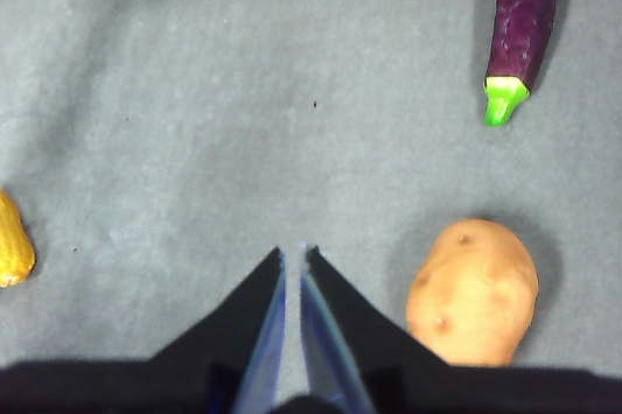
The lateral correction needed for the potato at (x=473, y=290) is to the right.
